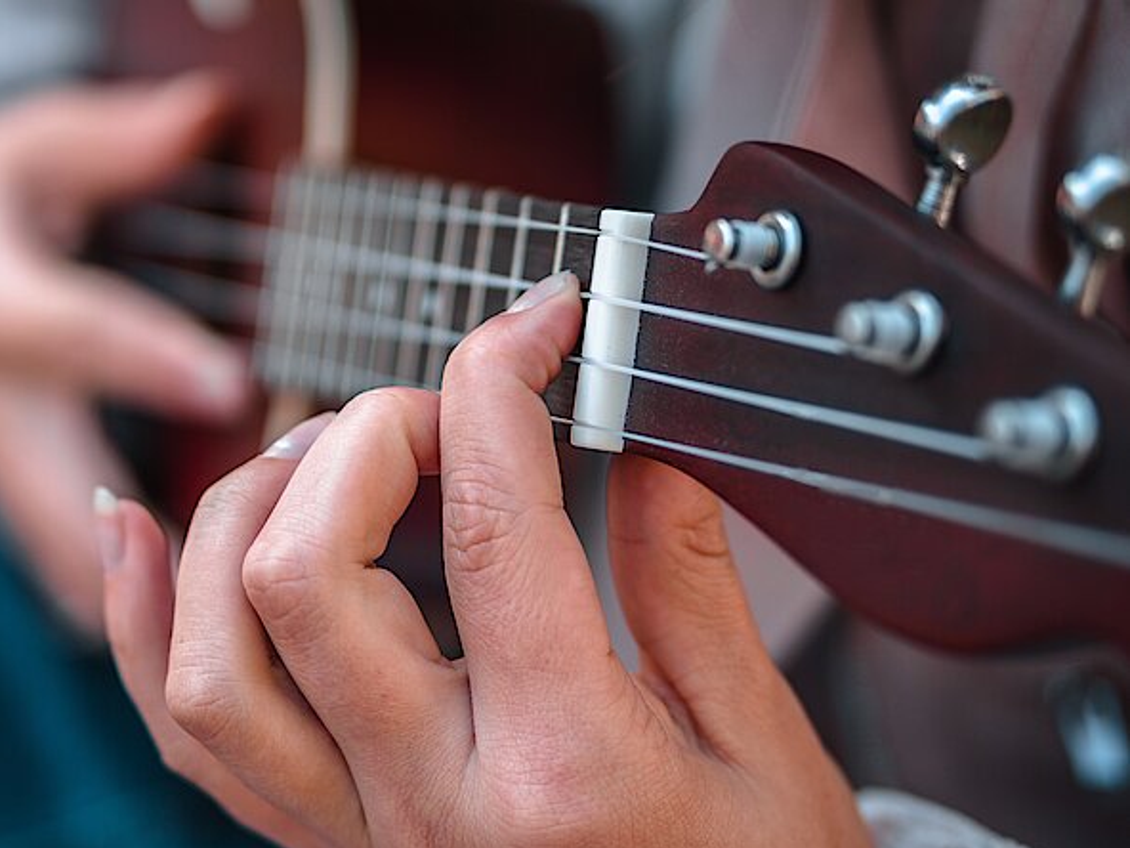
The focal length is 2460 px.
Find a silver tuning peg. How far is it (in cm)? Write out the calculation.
Location: (959, 138)
Endpoints: (928, 214), (982, 77)
Apparent size = √((982 − 928)² + (214 − 77)²) = 147 px
Actual size ≈ 2.0 cm
Depth = focal length × actual size / apparent size = 2460 × 2.0 / 147 = 33.5 cm
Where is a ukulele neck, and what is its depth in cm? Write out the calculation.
Location: (426, 279)
Endpoints: (266, 287), (644, 264)
Apparent size = √((644 − 266)² + (287 − 264)²) = 379 px
Actual size ≈ 6.9 cm
Depth = focal length × actual size / apparent size = 2460 × 6.9 / 379 = 44.8 cm
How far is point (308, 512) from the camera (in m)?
0.347
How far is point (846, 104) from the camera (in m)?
0.364
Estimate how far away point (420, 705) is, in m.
0.349
